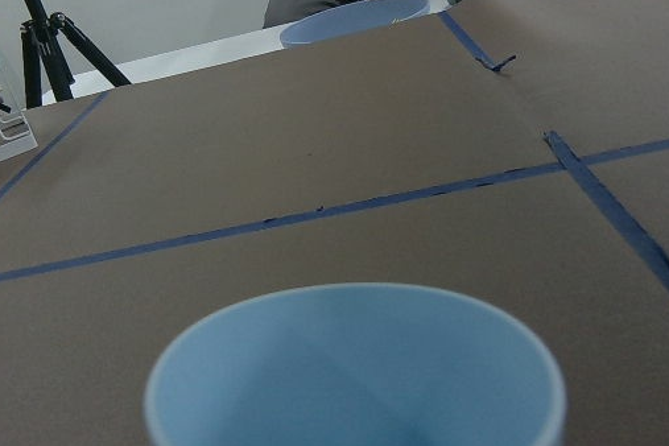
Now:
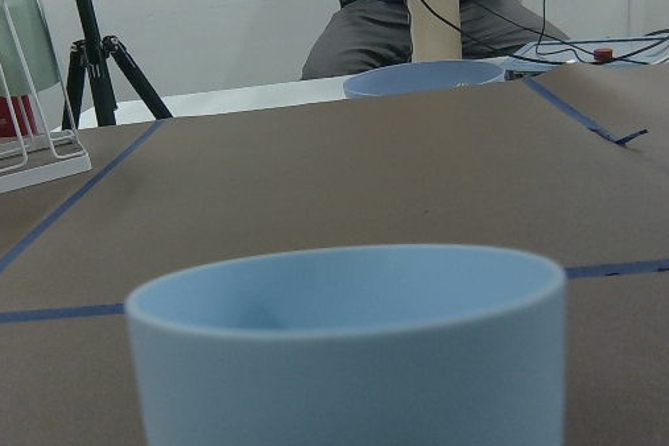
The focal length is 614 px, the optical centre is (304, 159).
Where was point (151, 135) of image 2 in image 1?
[95, 107]
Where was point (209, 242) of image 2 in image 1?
[124, 202]
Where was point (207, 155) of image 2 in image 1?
[140, 121]
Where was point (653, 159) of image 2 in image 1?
[518, 82]
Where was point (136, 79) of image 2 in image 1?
[89, 51]
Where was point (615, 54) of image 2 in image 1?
out of view
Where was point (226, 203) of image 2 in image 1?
[146, 166]
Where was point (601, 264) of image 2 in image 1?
[434, 185]
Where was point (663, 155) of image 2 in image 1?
[527, 77]
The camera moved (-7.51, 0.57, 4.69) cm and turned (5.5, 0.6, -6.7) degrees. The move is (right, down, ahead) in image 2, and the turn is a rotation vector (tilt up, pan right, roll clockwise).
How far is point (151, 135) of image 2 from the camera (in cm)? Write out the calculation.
In image 1: (95, 107)
Lens distortion: small
Without the rotation = (95, 107) rotated by (-5.5, -0.6, 6.7) degrees = (93, 142)
Disparity in x = 93 - 151 = -58 px
Pixels from centre = 93 - 304 = -211 px
Depth = (focal length × move right - pixels from centre × move ahead) / disparity = (614 × (-7.51) - (-211) × 4.69) / (-58) = (-4611.14 - (-989.59)) / (-58) = -3621.55 / (-58) = 62.4 cm
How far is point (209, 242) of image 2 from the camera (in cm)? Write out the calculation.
In image 1: (124, 202)
Lens distortion: small
Without the rotation = (124, 202) rotated by (-5.5, -0.6, 6.7) degrees = (108, 240)
Disparity in x = 108 - 209 = -101 px
Pixels from centre = 108 - 304 = -196 px
Depth = (focal length × move right - pixels from centre × move ahead) / disparity = (614 × (-7.51) - (-196) × 4.69) / (-101) = (-4611.14 - (-919.24)) / (-101) = -3691.9 / (-101) = 36.6 cm
